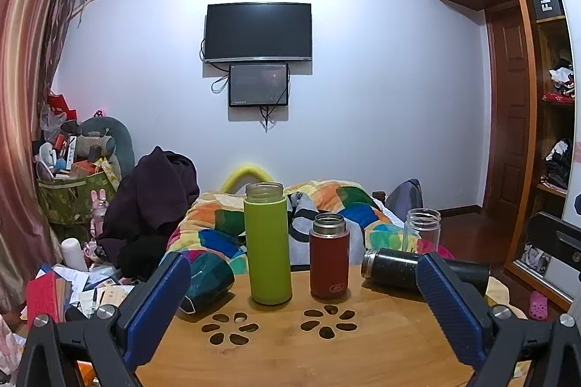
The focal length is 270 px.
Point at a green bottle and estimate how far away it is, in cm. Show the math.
Position in the image: (265, 205)
Endpoints: (246, 245), (288, 242)
Apparent size = √((288 − 246)² + (245 − 242)²) = 42 px
Physical size ≈ 5.9 cm
Depth = focal length × physical size / apparent size = 270 × 5.9 / 42 = 37.9 cm
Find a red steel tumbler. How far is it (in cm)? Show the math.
Position in the image: (330, 235)
Endpoints: (310, 256), (348, 256)
Apparent size = 348 − 310 = 38 px
Physical size ≈ 5.7 cm
Depth = focal length × physical size / apparent size = 270 × 5.7 / 38 = 40.5 cm
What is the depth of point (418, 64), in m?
1.93
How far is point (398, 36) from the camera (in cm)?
185.6
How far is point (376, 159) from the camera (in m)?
2.04
